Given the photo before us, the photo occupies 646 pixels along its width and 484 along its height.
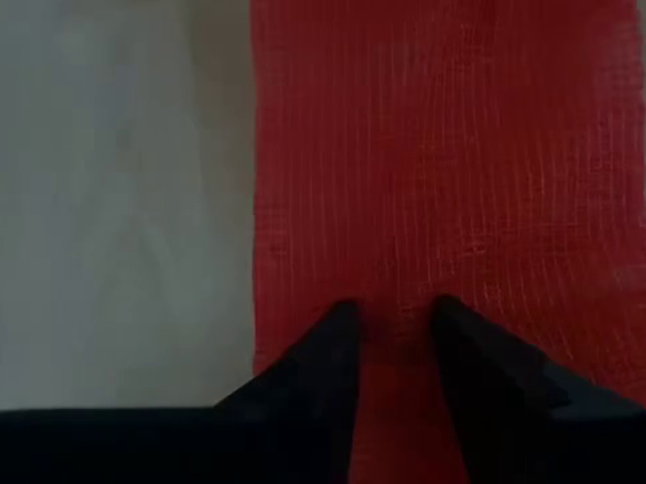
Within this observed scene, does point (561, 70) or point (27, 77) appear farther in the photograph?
point (27, 77)

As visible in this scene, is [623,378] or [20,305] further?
[20,305]

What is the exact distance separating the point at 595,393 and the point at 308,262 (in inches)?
2.54

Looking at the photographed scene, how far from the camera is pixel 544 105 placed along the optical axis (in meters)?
0.099

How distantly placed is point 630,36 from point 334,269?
85mm

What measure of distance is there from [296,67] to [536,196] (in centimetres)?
6.7

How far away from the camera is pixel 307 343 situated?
80 millimetres

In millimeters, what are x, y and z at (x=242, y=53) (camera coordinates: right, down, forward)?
(-20, -47, 111)

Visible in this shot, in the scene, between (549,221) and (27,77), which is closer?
(549,221)

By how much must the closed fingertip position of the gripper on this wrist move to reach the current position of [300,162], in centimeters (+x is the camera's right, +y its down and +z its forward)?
(-2.4, -3.9, 0.1)

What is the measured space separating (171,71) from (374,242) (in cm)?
6.6

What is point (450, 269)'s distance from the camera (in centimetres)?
10.3

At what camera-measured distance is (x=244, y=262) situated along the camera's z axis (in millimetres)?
106

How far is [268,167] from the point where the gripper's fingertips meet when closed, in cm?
4.9

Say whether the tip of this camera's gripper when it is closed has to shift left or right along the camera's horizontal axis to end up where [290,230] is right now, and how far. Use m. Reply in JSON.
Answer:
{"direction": "left", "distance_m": 0.026}

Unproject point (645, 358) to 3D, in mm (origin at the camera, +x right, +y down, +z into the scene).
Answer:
(71, 26, 90)

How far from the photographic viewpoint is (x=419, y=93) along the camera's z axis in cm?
10.9

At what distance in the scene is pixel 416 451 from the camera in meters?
0.101

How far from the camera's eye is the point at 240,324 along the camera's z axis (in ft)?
0.346

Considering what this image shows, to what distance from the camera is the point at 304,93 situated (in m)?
0.112

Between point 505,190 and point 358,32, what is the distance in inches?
2.13

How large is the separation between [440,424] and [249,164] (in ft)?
0.253

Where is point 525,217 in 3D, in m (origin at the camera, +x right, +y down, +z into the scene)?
(0.047, -0.006, 0.098)

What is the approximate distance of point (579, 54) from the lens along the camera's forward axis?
0.097 meters

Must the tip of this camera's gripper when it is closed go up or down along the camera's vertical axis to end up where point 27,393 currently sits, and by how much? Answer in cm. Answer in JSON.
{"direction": "down", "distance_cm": 1.9}
